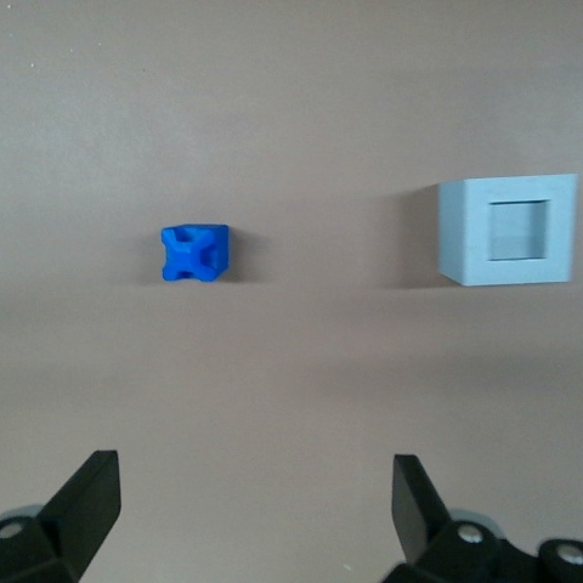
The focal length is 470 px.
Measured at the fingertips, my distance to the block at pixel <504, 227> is 33.0 cm.
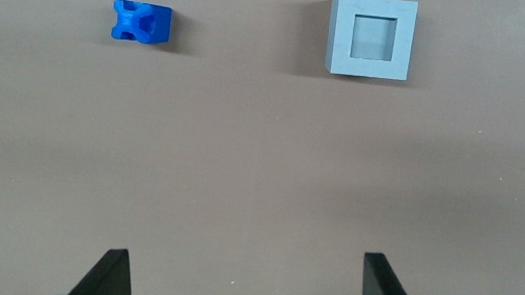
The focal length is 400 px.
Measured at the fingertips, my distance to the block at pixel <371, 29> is 36.8 cm.
